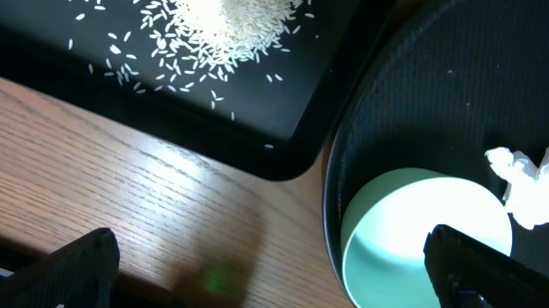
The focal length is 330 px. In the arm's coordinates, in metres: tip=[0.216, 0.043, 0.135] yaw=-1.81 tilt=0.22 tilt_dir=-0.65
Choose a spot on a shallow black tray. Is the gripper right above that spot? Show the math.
Shallow black tray: pixel (14, 24)
Going straight down, the gripper lands at: (254, 124)
Offset right in the picture: about -0.152 m
Offset up in the picture: about 0.068 m
Picture right, in the arm's axes = (cos(yaw), sin(yaw)) = (cos(-1.81), sin(-1.81)) = (-0.237, -0.972)
Picture up, in the arm's axes = (-sin(yaw), cos(yaw)) = (0.972, -0.237)
Move = offset right * picture right + offset up * picture up = -0.152 * (-0.237, -0.972) + 0.068 * (0.972, -0.237) = (0.102, 0.132) m
Target = tip + move = (0.216, 0.043) + (0.102, 0.132) = (0.318, 0.175) m
Distance to move = sqrt(0.102^2 + 0.132^2) = 0.167 m
Lined up (within 0.02 m)? 0.167 >= 0.02, so no
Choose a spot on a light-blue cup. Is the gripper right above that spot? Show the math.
Light-blue cup: pixel (415, 198)
Going straight down, the gripper lands at: (254, 124)
Offset right in the picture: about 0.126 m
Offset up in the picture: about -0.060 m
Picture right, in the arm's axes = (cos(yaw), sin(yaw)) = (cos(-1.81), sin(-1.81)) = (-0.237, -0.972)
Picture up, in the arm's axes = (-sin(yaw), cos(yaw)) = (0.972, -0.237)
Move = offset right * picture right + offset up * picture up = 0.126 * (-0.237, -0.972) + (-0.060) * (0.972, -0.237) = (-0.088, -0.108) m
Target = tip + move = (0.216, 0.043) + (-0.088, -0.108) = (0.128, -0.065) m
Distance to move = sqrt((-0.088)^2 + (-0.108)^2) = 0.139 m
Lined up (within 0.02 m)? 0.139 >= 0.02, so no
